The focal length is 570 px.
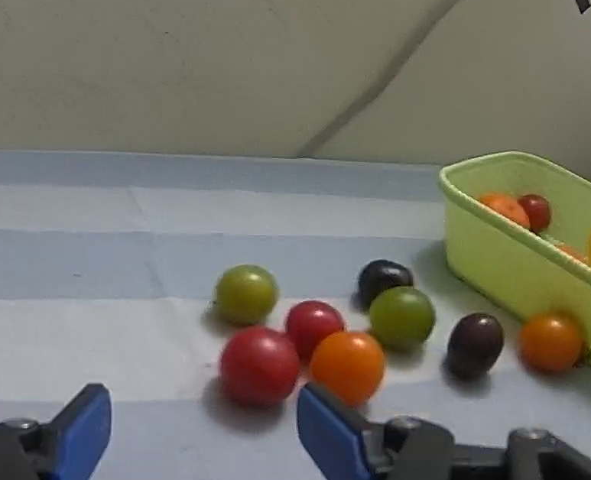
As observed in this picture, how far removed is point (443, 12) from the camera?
1.453 ft

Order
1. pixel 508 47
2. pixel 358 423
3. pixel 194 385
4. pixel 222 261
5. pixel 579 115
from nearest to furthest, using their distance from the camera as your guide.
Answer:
pixel 358 423 → pixel 194 385 → pixel 222 261 → pixel 508 47 → pixel 579 115

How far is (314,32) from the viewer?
41.3 cm

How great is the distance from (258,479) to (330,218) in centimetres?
21.3

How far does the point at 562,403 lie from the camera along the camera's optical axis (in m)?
0.253

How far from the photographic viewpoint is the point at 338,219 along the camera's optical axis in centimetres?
37.1

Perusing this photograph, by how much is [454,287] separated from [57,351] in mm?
222

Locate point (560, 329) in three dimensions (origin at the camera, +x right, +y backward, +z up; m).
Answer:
(0.135, -0.263, -0.043)

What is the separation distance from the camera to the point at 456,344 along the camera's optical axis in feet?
0.812

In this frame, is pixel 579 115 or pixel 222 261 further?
pixel 579 115

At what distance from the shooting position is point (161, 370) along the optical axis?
0.215 meters

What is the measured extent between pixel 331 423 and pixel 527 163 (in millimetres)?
367

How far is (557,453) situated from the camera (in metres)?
0.086

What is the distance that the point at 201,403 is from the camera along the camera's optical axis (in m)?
0.206

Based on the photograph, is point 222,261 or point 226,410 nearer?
point 226,410

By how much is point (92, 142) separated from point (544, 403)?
0.338 m

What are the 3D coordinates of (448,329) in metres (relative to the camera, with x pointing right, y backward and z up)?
(0.080, -0.287, -0.045)

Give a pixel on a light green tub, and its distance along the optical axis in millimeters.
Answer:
[536, 274], 285 millimeters
